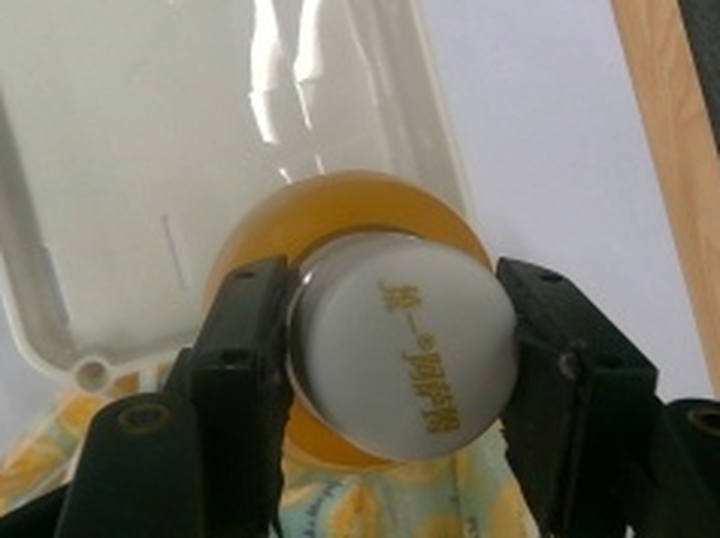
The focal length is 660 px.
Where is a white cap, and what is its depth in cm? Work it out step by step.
Pixel: (403, 352)
Edge pixels: (291, 346), (515, 346)
Size in the image = 515 − 291 = 224 px
Physical size ≈ 3.1 cm
Depth = focal length × physical size / size in the image = 660 × 3.1 / 224 = 9.1 cm
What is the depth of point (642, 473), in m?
0.07
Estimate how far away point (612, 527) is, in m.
0.08
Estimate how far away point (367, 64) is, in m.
0.34
